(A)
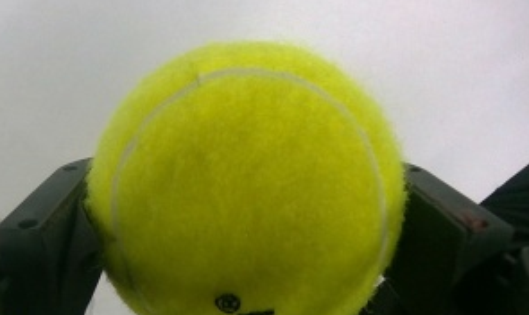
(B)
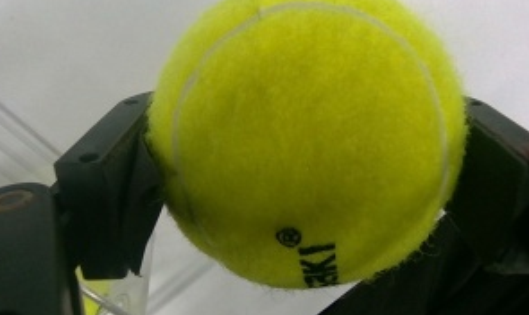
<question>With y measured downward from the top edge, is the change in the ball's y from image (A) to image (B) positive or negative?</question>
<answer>negative</answer>
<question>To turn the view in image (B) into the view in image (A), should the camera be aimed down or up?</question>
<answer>up</answer>
